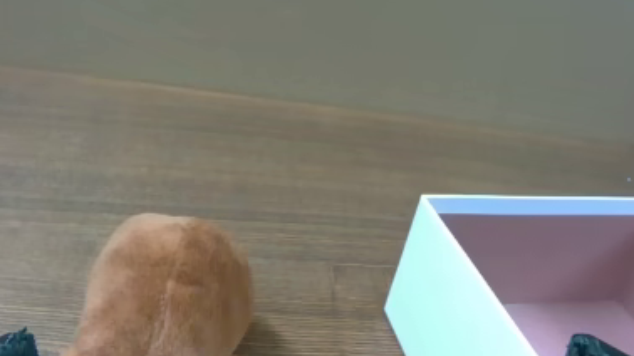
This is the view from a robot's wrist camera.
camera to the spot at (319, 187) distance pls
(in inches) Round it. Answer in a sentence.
Looking through the camera, the spot at (319, 187) is about 19 inches away.

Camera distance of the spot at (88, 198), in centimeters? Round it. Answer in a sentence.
From the viewpoint of this photo, the spot at (88, 198) is 40 centimeters away.

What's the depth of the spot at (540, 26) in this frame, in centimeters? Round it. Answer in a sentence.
Looking through the camera, the spot at (540, 26) is about 60 centimeters away.

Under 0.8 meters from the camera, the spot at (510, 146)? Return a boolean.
true

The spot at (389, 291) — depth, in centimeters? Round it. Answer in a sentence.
The depth of the spot at (389, 291) is 35 centimeters.

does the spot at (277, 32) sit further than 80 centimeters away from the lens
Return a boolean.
false

